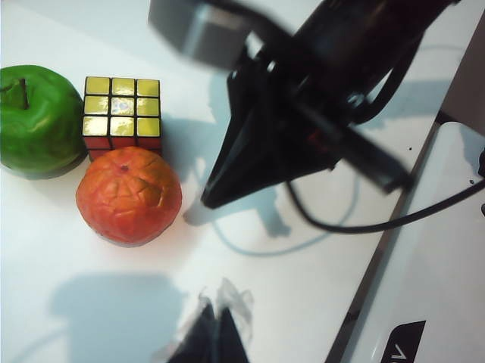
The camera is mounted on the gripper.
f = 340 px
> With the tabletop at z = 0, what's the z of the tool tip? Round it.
19 cm.
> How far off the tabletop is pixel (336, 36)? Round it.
18 cm.
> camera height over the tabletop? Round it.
30 cm.
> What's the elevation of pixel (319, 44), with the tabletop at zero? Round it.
17 cm.
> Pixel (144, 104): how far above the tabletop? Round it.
6 cm.
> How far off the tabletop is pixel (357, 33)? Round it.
18 cm.
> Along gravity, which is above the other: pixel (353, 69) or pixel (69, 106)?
Pixel (353, 69).
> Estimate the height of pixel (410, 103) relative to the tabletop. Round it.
0 cm.
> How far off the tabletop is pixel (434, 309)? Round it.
0 cm.
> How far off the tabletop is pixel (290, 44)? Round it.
18 cm.
